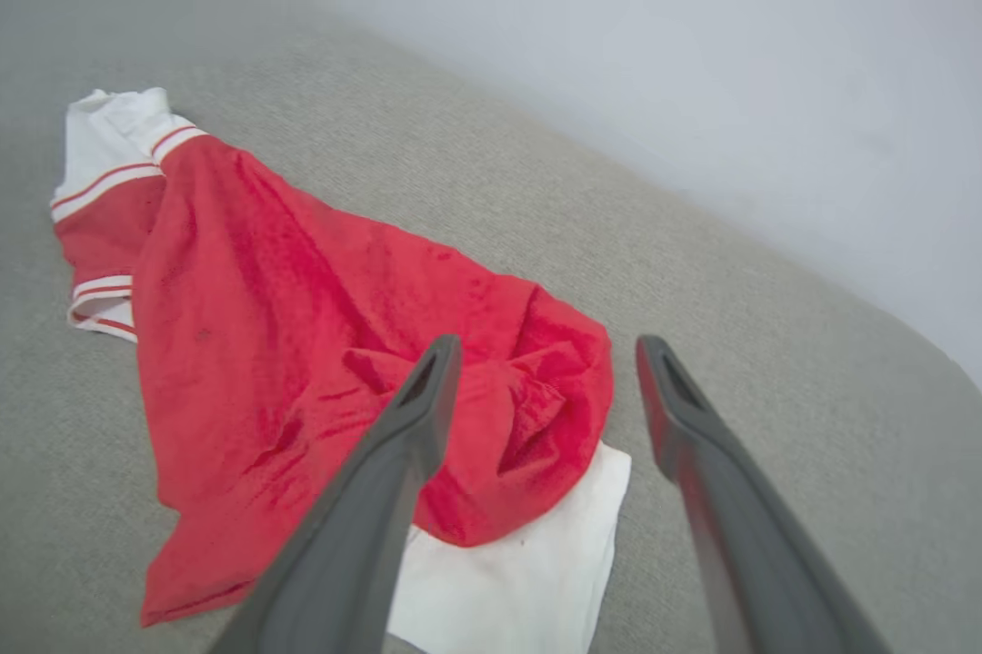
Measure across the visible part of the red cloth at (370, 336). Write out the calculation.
Physical size ≈ 22.6 cm
Endpoints: (141, 387), (552, 297)
Apparent size = √((552 - 141)² + (387 - 297)²) = 421 px
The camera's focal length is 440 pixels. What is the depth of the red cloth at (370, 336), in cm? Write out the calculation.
Distance = focal length × physical size / apparent size = 440 × 22.6 / 421 = 23.6 cm
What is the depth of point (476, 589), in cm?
21.7
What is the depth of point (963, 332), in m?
0.515
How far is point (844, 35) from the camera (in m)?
0.394
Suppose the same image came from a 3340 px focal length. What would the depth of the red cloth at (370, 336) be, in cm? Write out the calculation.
Distance = focal length × physical size / apparent size = 3340 × 22.6 / 421 = 179.3 cm
